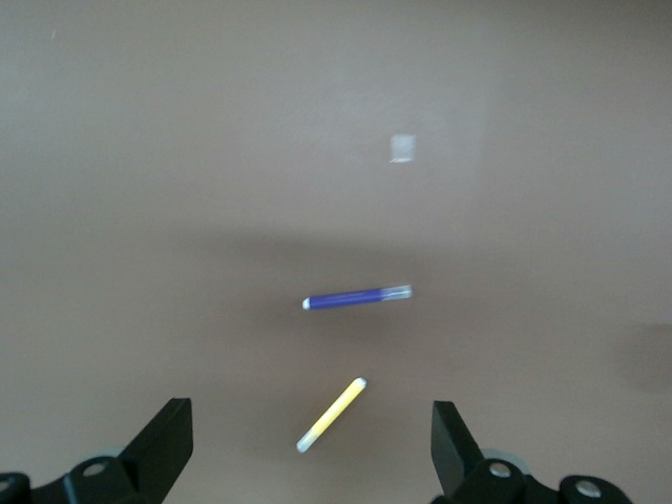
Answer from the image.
Find how much the yellow pen is above or below the end effector axis, per the wrist camera. Measure in cm. Digits only. Use signs: + is up. -> -18
fingertips to the yellow pen, forward component along the gripper's pointing direction only in cm? Digits only. -> 35
